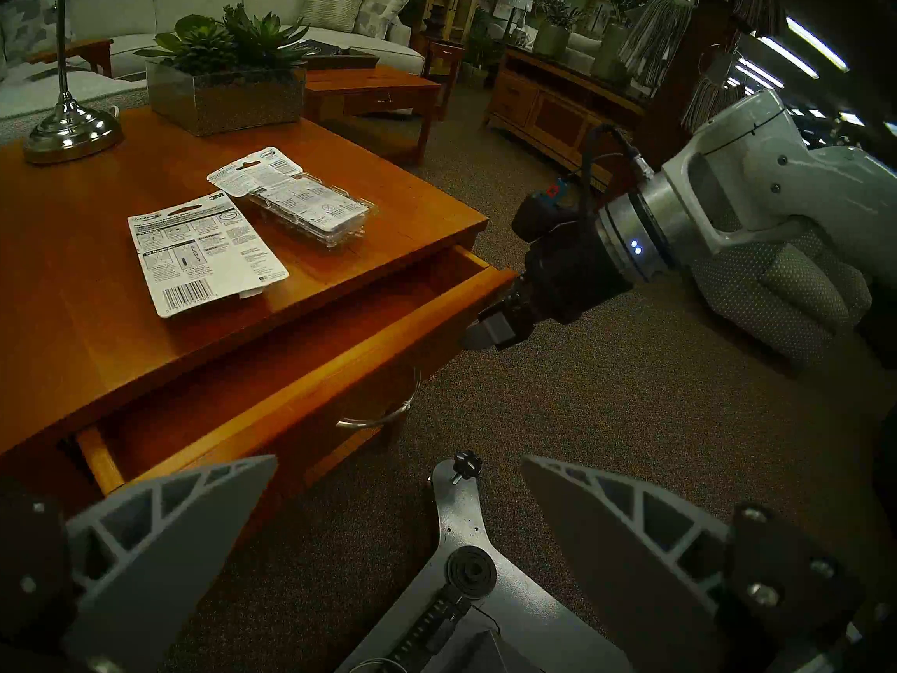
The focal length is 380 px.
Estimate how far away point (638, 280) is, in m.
0.288
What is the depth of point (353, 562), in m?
0.741
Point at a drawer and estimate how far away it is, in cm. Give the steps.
Position in the image: (514, 93)
Endpoints: (504, 118), (520, 78)
Size in the image = √((520 − 504)² + (118 − 78)²) = 43 px
Actual size ≈ 33.6 cm
Depth = focal length × actual size / size in the image = 380 × 33.6 / 43 = 296.9 cm
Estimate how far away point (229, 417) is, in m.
0.343
